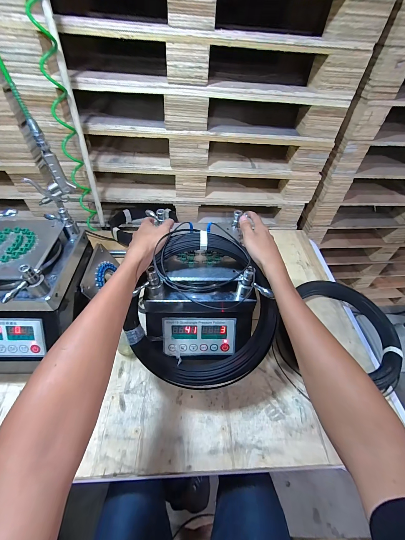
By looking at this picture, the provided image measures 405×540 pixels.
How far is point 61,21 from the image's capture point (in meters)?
0.593

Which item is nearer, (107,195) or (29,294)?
(29,294)

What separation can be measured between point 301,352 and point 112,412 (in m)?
0.445

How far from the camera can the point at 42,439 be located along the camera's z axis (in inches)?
7.97

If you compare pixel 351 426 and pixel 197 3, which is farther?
pixel 197 3

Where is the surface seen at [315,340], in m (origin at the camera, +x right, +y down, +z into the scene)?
(0.152, 0.095, 0.316)

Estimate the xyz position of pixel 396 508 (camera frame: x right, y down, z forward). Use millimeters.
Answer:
(162, 199, 196)

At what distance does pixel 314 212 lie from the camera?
104.5 centimetres

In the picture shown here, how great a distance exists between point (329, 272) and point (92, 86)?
0.974 m

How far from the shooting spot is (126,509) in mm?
469

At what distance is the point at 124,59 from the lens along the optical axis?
2.927 feet

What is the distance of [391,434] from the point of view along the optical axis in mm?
234

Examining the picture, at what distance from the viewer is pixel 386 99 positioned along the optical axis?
72.9 centimetres

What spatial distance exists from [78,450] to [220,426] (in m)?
0.375

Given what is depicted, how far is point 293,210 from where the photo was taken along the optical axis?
1.030m

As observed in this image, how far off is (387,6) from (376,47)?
91 millimetres

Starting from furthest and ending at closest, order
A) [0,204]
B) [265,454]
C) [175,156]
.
[0,204]
[175,156]
[265,454]

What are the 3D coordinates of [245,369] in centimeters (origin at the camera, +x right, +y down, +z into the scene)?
(8.2, 18.9, 44.7)

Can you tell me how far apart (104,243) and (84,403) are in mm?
733

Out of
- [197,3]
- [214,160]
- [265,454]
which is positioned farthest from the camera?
[214,160]

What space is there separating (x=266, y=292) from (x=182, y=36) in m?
0.702

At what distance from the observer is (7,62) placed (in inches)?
25.21

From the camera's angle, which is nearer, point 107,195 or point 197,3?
point 197,3
